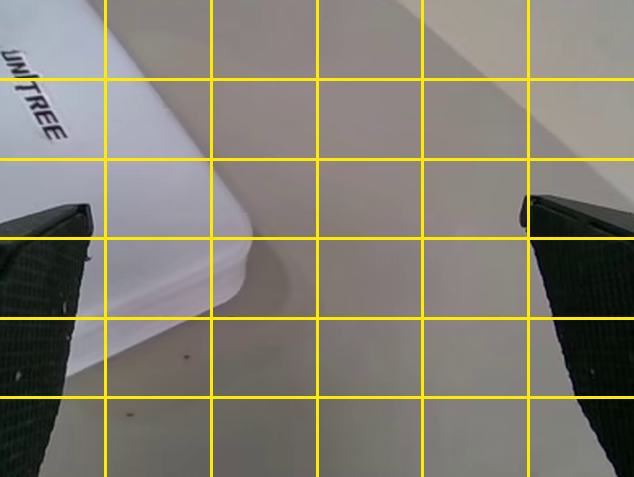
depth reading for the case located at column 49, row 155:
7.5 inches
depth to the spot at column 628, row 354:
3.1 inches
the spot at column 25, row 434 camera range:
2.9 inches
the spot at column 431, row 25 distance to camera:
12.9 inches
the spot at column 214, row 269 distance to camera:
7.3 inches
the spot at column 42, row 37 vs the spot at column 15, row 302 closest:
The spot at column 15, row 302
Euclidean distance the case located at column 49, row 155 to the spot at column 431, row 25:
8.5 inches
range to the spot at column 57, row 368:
3.3 inches
